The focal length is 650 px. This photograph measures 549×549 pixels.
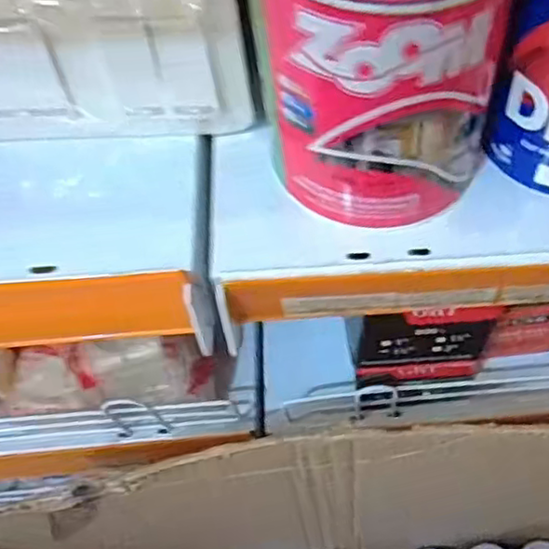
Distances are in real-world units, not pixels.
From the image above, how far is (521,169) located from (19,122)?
10.02 inches

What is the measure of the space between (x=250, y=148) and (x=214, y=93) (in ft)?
0.122

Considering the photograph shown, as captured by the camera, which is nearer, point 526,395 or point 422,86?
point 422,86

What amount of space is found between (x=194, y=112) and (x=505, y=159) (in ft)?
0.526

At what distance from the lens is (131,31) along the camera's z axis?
1.056 feet

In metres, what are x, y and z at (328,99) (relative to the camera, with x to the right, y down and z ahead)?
(0.024, -0.070, 0.270)

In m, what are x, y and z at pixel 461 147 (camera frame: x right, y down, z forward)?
(0.087, -0.058, 0.296)

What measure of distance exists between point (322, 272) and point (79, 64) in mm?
148

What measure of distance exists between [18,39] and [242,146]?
4.30 inches

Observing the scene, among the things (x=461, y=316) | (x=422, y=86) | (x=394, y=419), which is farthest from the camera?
(x=394, y=419)

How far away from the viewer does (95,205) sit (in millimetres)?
405

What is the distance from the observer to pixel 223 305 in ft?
1.050

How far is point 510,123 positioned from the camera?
1.026ft

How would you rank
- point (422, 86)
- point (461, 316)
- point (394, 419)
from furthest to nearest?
point (394, 419)
point (461, 316)
point (422, 86)

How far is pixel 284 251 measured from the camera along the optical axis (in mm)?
327

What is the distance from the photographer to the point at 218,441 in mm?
510

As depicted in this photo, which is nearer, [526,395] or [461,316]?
[461,316]

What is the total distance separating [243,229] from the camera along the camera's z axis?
338mm

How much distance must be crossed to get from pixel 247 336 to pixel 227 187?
210mm

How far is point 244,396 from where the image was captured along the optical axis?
20.67 inches

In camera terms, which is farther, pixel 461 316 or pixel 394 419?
pixel 394 419

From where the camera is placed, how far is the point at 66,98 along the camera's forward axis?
0.349 m

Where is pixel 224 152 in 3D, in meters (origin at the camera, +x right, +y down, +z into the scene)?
(-0.024, -0.064, 0.367)
